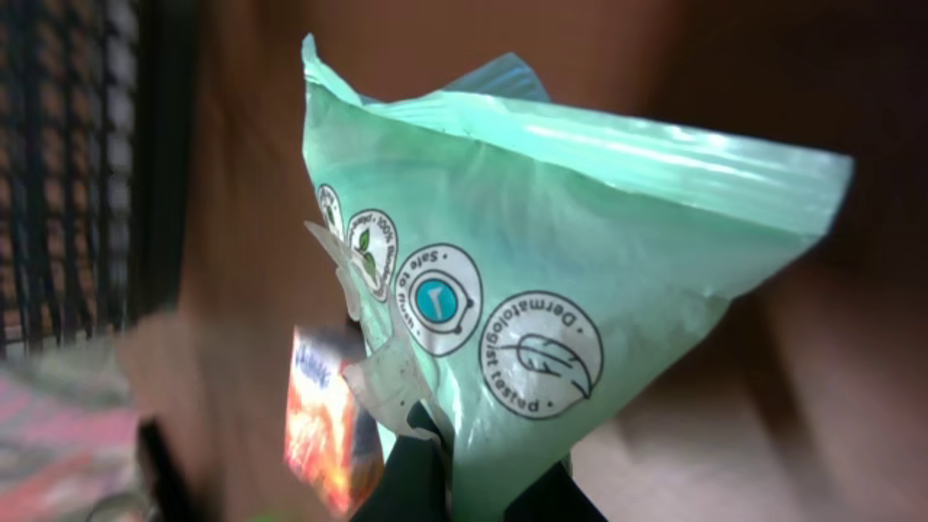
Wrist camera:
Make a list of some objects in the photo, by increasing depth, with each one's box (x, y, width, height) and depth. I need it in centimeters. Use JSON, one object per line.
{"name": "orange packet", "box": [284, 328, 99, 190], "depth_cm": 20.0}
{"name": "black mesh basket", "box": [0, 0, 194, 358], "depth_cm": 35.5}

